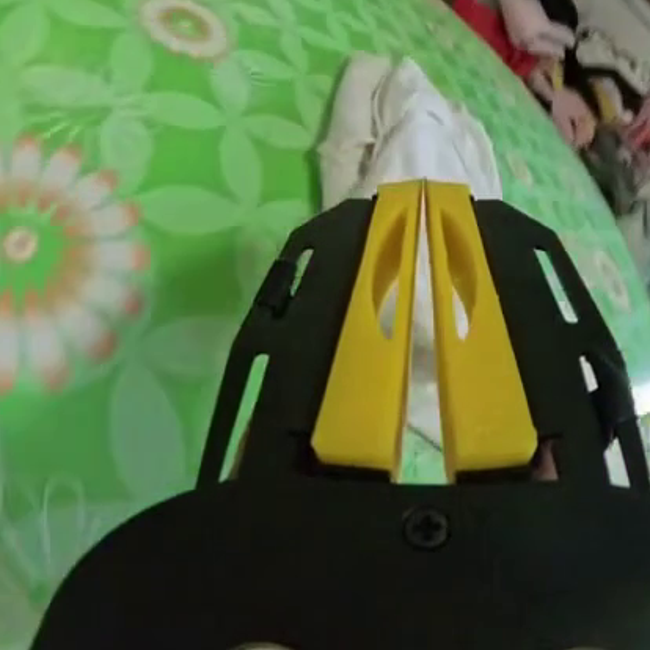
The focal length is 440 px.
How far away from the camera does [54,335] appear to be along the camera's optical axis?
19.6 cm

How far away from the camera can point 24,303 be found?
0.625 feet

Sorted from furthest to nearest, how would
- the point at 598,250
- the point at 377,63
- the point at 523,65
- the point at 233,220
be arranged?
the point at 523,65 → the point at 598,250 → the point at 377,63 → the point at 233,220

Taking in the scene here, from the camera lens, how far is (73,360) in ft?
0.650

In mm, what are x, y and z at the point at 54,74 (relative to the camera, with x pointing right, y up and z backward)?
(-183, 142, -227)

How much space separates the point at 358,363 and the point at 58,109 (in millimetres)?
259

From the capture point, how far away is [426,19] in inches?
27.05

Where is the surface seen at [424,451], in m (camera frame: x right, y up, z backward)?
(0.061, -0.084, -0.284)

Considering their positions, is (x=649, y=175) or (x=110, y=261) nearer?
(x=110, y=261)

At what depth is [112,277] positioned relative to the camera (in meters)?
0.221

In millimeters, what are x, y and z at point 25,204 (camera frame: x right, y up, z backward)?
(-160, 50, -201)

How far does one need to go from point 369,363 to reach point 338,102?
0.355 metres

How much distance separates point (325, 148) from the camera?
327 mm

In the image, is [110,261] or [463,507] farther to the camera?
[110,261]

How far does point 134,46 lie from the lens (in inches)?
10.71

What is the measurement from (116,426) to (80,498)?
0.038m

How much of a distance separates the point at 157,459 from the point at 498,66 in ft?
3.349

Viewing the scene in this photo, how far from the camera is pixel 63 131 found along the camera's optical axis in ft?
0.735

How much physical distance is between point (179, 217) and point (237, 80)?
0.494 feet

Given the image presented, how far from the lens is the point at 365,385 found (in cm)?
7.7

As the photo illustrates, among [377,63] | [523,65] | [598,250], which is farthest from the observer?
[523,65]

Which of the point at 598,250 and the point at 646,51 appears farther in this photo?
the point at 646,51

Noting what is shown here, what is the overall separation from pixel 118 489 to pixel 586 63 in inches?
83.17
